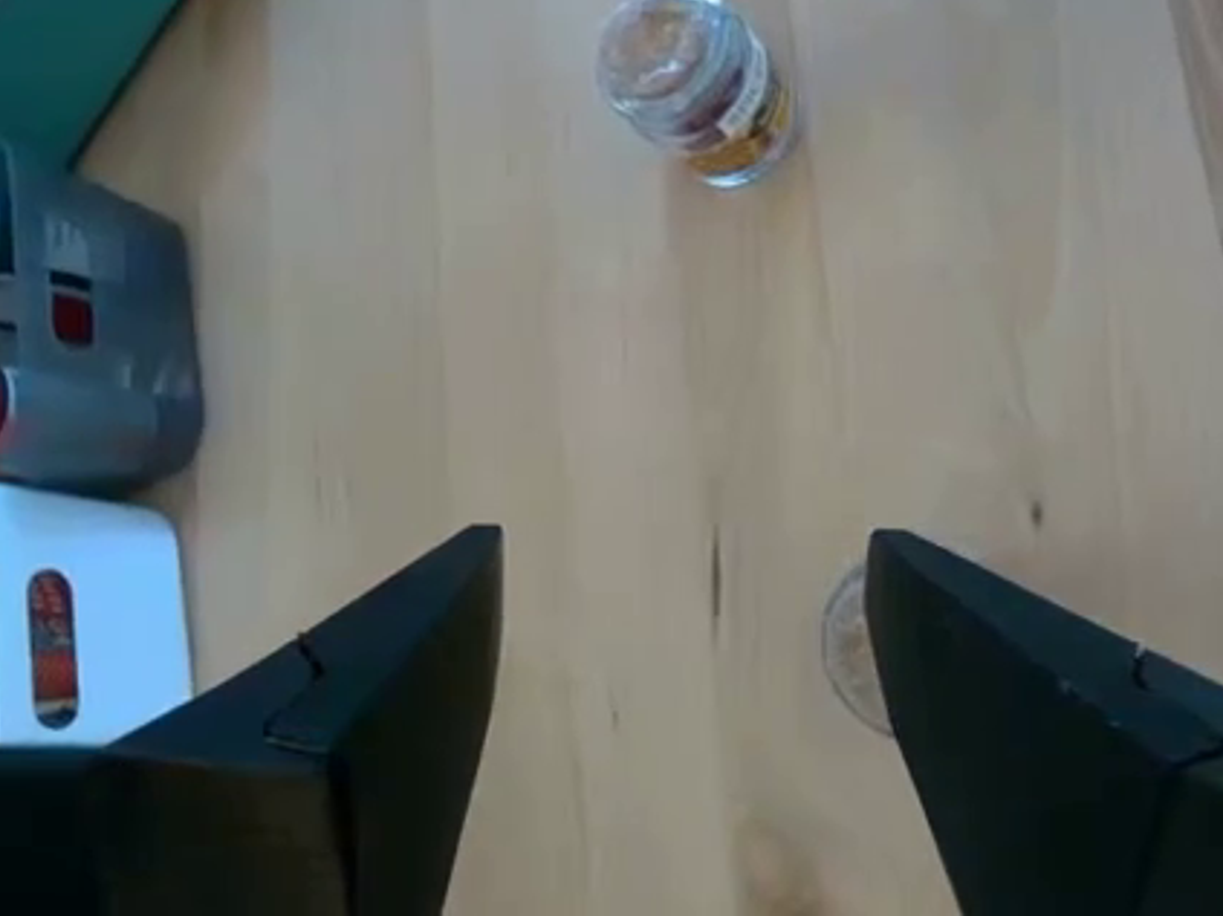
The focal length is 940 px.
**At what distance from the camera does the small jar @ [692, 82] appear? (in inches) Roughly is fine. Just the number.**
9

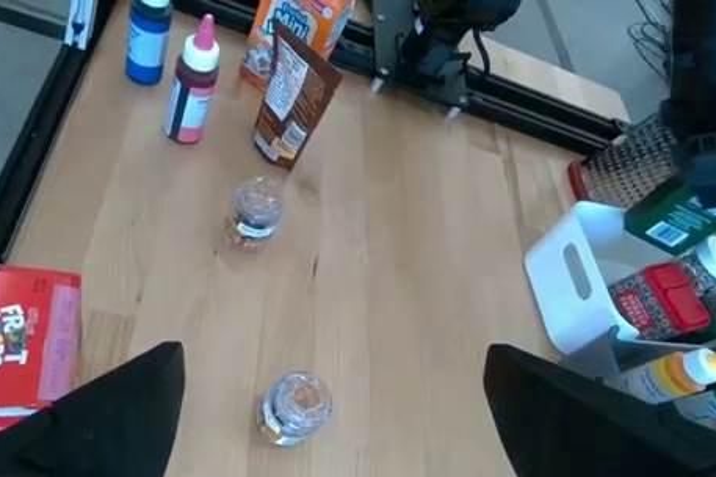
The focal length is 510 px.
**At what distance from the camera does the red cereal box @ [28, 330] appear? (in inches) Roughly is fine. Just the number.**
9

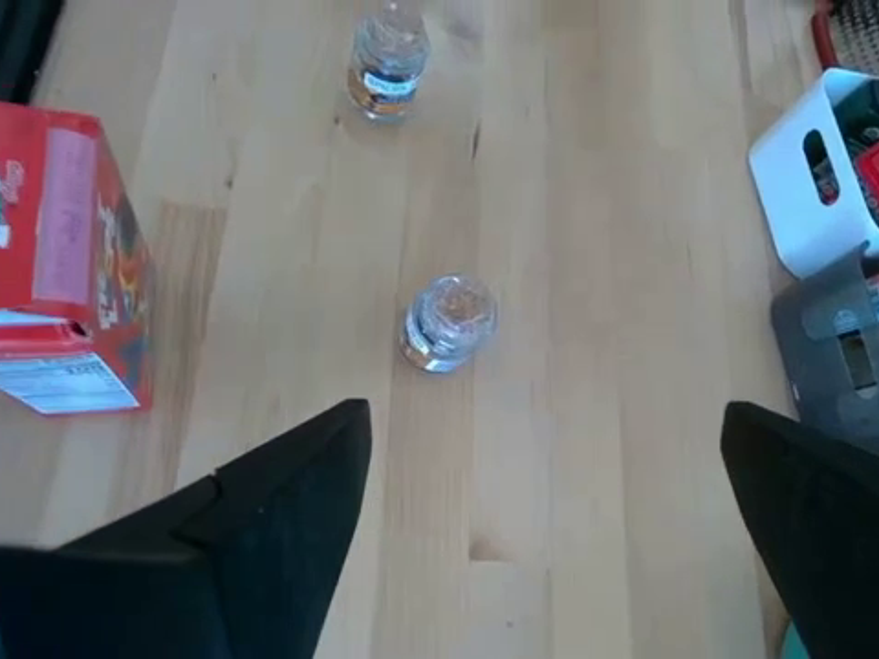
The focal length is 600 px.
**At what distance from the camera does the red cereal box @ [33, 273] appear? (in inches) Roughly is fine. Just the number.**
6

